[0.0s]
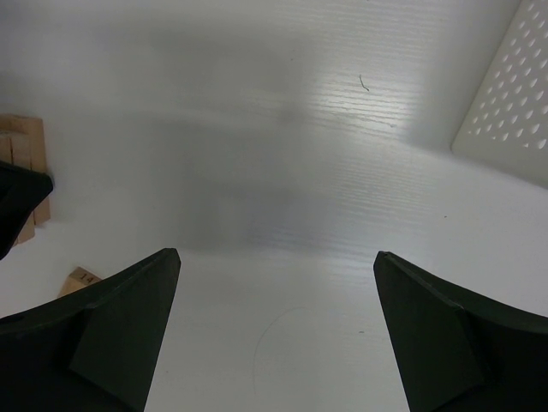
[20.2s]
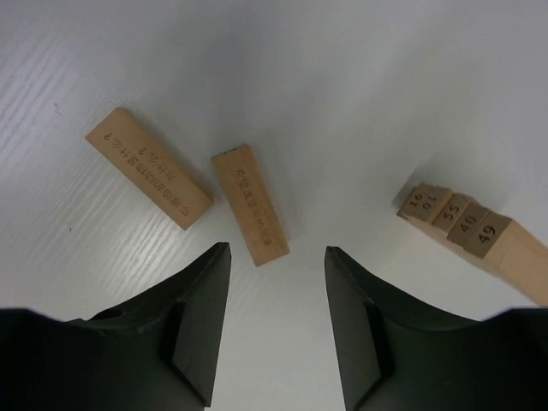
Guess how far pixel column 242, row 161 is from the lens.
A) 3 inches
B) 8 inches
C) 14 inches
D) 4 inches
B)
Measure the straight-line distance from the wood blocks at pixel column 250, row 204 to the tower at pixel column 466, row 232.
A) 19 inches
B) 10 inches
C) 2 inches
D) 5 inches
D)
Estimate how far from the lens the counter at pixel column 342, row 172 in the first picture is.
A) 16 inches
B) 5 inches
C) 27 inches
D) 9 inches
D)
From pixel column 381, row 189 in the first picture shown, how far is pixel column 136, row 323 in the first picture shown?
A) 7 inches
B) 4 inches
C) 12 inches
A)
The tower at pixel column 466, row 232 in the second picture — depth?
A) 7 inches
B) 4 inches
A)
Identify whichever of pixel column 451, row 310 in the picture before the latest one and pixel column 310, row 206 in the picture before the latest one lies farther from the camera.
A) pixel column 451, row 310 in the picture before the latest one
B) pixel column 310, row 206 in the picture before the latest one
B)
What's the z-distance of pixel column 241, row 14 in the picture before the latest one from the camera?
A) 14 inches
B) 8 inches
B)
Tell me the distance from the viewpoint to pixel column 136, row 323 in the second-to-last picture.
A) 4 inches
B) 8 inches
A)
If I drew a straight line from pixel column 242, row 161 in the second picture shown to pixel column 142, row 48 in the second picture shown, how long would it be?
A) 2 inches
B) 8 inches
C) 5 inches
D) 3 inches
D)
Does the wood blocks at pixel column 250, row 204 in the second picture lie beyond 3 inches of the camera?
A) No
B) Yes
B)
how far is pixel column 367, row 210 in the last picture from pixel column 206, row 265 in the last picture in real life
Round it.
6 inches.
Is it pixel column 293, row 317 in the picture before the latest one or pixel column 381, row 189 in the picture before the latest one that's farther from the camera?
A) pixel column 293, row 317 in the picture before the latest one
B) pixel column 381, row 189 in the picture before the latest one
A)
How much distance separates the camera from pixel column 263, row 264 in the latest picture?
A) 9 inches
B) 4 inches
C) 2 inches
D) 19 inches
A)
